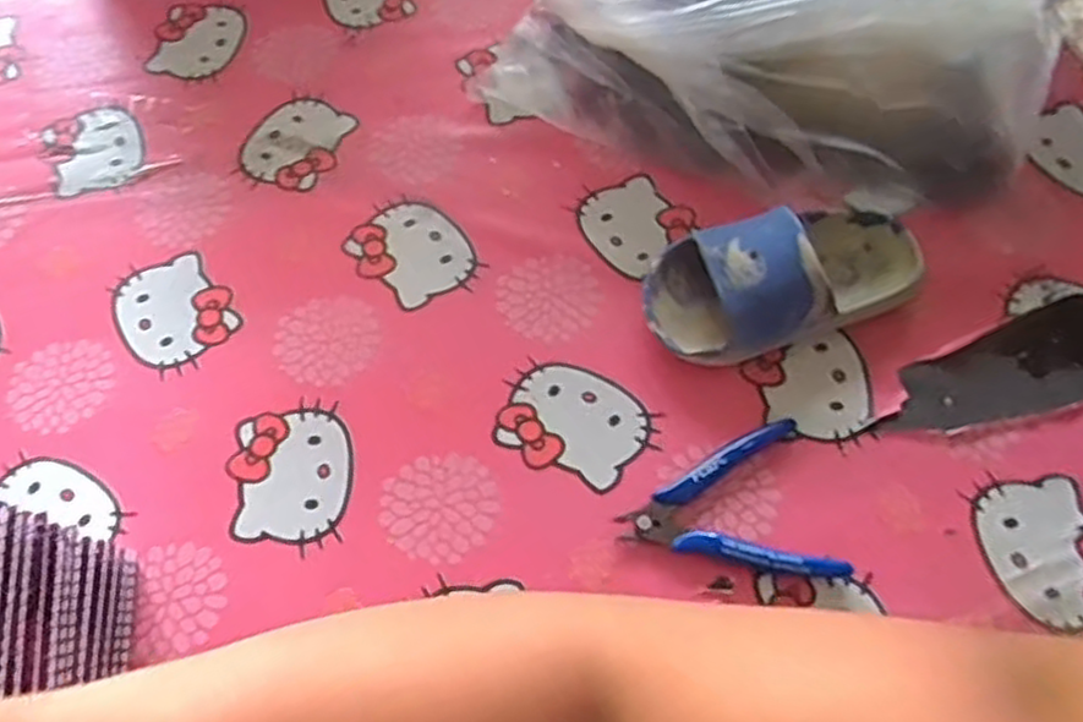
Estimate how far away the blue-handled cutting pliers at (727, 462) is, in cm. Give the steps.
Edge pixels: (623, 520), (855, 572)
Actual size across the view ≈ 13.4 cm
Size in pixels = √((855 − 623)² + (572 − 520)²) = 238 px
Focal length ≈ 830 px
Distance from the camera = focal length × actual size ÷ size in pixels = 830 × 13.4 ÷ 238 = 46.7 cm
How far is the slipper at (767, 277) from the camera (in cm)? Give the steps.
Edge pixels: (646, 323), (909, 232)
Actual size across the view ≈ 17.3 cm
Size in pixels = √((909 − 646)² + (323 − 232)²) = 278 px
Distance from the camera = focal length × actual size ÷ size in pixels = 830 × 17.3 ÷ 278 = 51.7 cm
